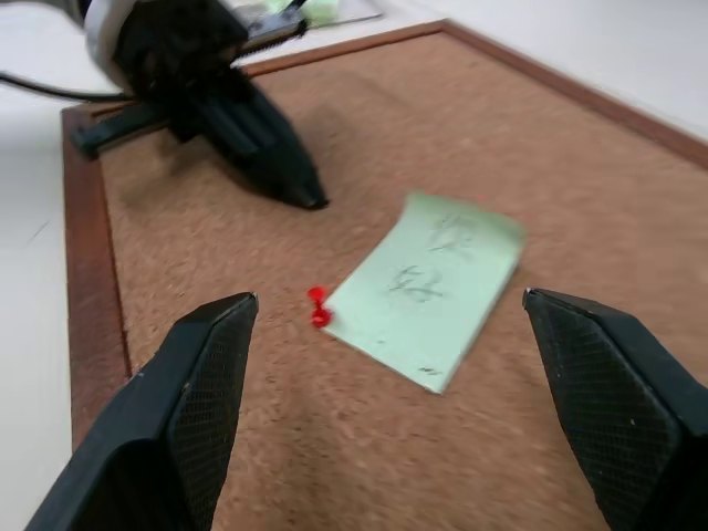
- Report the depth value at pixel (631, 206). Answer in cm.
- That's 18.5 cm.
- Report the depth value at pixel (349, 245). Answer in cm.
- That's 17.7 cm.
- Report the depth value at pixel (181, 302). Answer in cm.
- That's 16.0 cm.
- Report the depth value at pixel (71, 273). Answer in cm.
- That's 17.2 cm.
- Report the depth value at pixel (383, 165). Answer in cm.
- That's 21.5 cm.
- Report the depth value at pixel (556, 107). Answer in cm.
- That's 24.7 cm.
